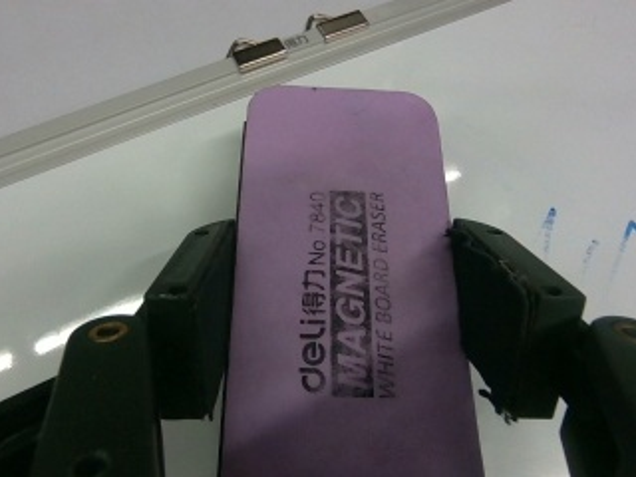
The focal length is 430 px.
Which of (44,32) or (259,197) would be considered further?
(44,32)

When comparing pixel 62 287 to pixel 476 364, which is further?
pixel 62 287

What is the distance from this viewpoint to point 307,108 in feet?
0.325

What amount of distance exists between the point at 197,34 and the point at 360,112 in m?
0.104

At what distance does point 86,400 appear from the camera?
5.1 centimetres

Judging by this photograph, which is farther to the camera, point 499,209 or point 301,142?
point 499,209

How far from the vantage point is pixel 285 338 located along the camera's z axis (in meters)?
0.079

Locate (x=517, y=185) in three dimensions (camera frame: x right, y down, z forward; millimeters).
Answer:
(64, -17, 140)

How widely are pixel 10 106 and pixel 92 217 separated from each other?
6.6cm

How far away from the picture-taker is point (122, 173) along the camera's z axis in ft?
0.432

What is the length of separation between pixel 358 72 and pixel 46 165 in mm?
108

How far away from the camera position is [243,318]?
8.1 cm

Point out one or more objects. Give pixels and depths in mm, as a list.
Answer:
- purple eraser (342,289): 84 mm

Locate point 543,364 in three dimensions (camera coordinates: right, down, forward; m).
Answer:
(0.035, 0.020, 0.069)

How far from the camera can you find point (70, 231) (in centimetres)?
12.4

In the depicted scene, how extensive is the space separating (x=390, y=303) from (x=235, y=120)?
88mm

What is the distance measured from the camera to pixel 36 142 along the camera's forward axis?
0.133 m

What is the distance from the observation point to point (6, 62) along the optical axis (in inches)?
6.22
